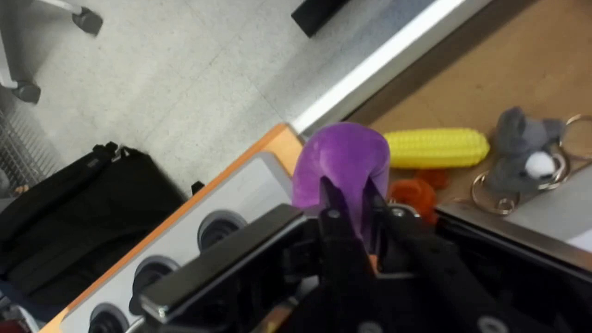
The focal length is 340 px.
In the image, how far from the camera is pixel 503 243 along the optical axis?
105 millimetres

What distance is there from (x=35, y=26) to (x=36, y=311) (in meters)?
0.952

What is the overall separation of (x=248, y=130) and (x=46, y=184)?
0.489m

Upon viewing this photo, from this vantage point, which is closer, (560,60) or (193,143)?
(560,60)

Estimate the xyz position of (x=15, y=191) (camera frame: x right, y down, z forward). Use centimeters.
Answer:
(-94.8, 8.4, 115.1)

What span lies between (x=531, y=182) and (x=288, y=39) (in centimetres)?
69.3

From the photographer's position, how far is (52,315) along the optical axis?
74.6 centimetres

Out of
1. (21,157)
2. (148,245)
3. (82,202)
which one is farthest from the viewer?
(21,157)

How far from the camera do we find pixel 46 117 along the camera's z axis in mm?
1183

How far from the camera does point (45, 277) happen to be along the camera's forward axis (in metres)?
0.708

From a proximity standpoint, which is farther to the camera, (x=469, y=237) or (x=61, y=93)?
(x=61, y=93)

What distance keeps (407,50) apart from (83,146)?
1.189 meters

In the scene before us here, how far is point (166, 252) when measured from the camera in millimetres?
280

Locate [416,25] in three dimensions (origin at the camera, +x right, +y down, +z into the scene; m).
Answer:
(0.081, -0.094, 0.225)

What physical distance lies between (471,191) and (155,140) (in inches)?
36.81

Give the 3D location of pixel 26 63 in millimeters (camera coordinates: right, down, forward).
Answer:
(-944, -363, 1193)

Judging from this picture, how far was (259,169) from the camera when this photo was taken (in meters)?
0.247

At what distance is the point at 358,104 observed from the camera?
0.984ft

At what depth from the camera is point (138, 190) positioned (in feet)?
3.011

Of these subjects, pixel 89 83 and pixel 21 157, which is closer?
pixel 89 83

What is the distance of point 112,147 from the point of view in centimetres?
102.0

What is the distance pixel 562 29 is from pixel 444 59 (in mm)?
82

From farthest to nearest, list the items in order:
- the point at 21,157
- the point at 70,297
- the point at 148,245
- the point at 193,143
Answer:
the point at 21,157
the point at 193,143
the point at 70,297
the point at 148,245
